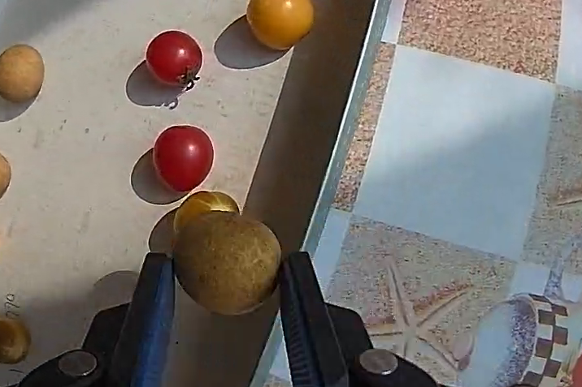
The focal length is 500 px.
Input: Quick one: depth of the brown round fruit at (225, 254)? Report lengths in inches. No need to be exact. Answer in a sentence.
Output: Seen from the camera, the brown round fruit at (225, 254) lies at a depth of 4 in.
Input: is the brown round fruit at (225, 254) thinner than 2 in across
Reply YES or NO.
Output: YES
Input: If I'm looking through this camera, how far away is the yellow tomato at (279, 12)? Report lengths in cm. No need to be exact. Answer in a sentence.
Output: The yellow tomato at (279, 12) is at a depth of 18 cm.
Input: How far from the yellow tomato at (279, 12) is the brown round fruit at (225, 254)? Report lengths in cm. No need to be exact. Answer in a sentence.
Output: A straight line from the brown round fruit at (225, 254) to the yellow tomato at (279, 12) would be 10 cm long.
